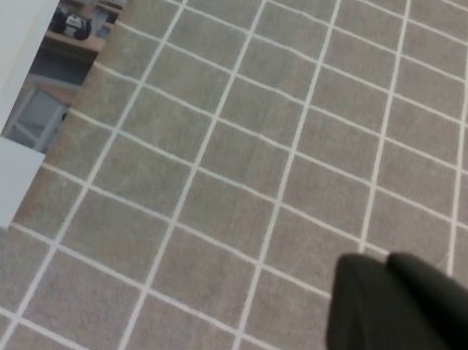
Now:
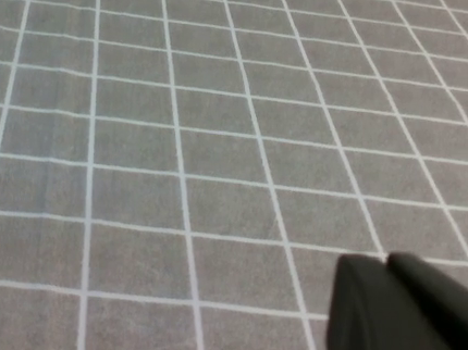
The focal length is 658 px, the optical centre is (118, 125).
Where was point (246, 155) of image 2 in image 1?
[440, 184]
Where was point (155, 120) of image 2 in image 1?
[364, 123]
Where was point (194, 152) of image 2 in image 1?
[391, 166]
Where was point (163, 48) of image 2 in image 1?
[394, 50]
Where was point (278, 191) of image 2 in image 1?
[458, 229]
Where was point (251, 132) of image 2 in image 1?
[453, 162]
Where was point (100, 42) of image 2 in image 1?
[334, 29]
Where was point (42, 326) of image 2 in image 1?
[221, 280]
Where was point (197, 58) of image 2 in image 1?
[425, 69]
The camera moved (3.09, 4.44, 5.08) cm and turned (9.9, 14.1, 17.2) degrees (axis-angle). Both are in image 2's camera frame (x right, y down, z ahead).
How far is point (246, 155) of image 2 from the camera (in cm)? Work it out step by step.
Match in image 1: (440, 184)
Lens distortion: small
Corrected for the turn = (440, 184) rotated by (-9.9, -14.1, -17.2) degrees = (282, 221)
Disparity in y = 221 - 155 = 66 px
Pixels from centre = 221 - 125 = 96 px
Depth = (focal length * move down - pixels from centre * move ahead) / disparity = (658 * 4.44 - 96 * 5.08) / 66 = (2921.52 - 487.68) / 66 = 2433.84 / 66 = 36.9 cm
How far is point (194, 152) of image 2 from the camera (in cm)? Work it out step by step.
Match in image 1: (391, 166)
Lens distortion: small
Corrected for the turn = (391, 166) rotated by (-9.9, -14.1, -17.2) degrees = (237, 219)
Disparity in y = 219 - 152 = 67 px
Pixels from centre = 219 - 125 = 94 px
Depth = (focal length * move down - pixels from centre * move ahead) / disparity = (658 * 4.44 - 94 * 5.08) / 67 = (2921.52 - 477.52) / 67 = 2444 / 67 = 36.5 cm
